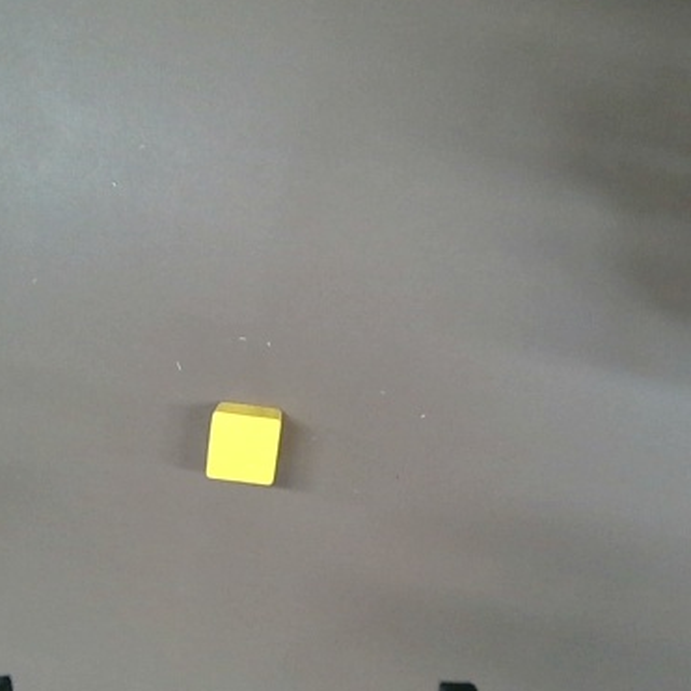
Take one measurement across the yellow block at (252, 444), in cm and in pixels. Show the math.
True span ≈ 5.1 cm
Edge pixels: (208, 439), (279, 448)
Apparent span = √((279 - 208)² + (448 - 439)²) = 72 px
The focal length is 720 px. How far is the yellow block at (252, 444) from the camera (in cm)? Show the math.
Depth = focal length × true span / apparent span = 720 × 5.1 / 72 = 51.0 cm
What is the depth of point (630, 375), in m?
0.55
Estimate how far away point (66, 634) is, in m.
0.62
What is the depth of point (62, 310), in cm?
56.0
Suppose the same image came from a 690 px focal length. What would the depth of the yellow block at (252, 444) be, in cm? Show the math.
Depth = focal length × true span / apparent span = 690 × 5.1 / 72 = 48.9 cm
